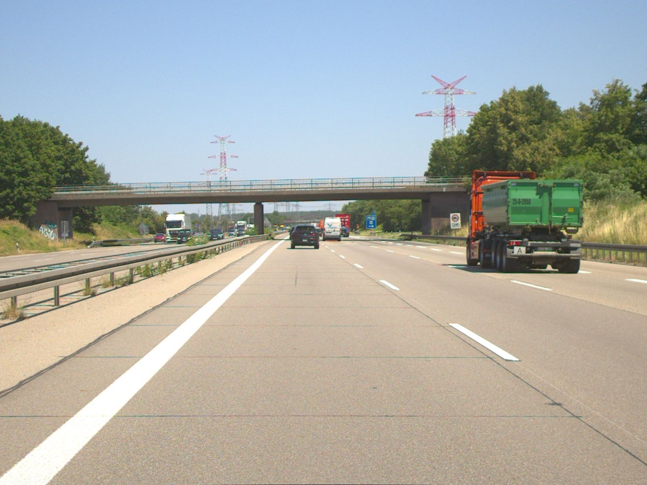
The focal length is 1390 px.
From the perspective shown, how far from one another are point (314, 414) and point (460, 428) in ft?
4.18

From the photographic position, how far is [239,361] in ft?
50.4

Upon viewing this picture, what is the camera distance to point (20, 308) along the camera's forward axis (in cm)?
2255

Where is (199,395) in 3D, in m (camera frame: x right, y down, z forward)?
(-1.11, 1.35, 12.30)

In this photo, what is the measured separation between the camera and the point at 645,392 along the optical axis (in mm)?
12909

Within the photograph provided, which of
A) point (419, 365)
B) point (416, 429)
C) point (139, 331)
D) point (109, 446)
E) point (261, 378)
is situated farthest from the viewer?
point (139, 331)

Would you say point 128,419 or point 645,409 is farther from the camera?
point 645,409

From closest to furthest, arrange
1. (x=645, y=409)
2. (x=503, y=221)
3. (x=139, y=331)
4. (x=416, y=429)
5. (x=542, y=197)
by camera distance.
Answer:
(x=416, y=429), (x=645, y=409), (x=139, y=331), (x=542, y=197), (x=503, y=221)

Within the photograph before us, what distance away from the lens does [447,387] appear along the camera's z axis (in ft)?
42.8

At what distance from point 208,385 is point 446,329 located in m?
7.86

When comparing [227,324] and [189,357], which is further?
[227,324]

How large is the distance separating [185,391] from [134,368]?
207 centimetres

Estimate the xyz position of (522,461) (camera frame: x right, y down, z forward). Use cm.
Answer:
(130, 142, 905)

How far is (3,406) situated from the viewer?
1152 cm

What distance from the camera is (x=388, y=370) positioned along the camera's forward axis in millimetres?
14521

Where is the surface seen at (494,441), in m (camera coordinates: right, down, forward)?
(1.22, 1.41, 9.87)

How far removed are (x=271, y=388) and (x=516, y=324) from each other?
9.09 meters

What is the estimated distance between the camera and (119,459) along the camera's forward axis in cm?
895

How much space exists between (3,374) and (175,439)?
183 inches

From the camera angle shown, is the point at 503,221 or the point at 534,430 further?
the point at 503,221

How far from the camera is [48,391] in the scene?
1259cm

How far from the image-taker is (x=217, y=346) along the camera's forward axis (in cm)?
1741

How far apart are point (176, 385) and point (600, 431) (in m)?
4.43
